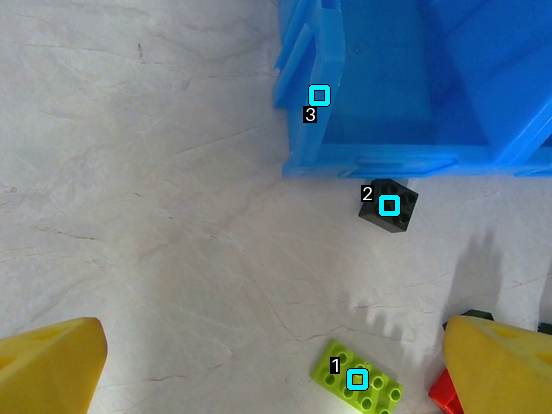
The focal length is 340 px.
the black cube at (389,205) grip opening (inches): 1.4
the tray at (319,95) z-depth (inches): 6.6
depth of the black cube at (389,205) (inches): 9.7
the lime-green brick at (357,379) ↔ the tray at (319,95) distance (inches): 7.6
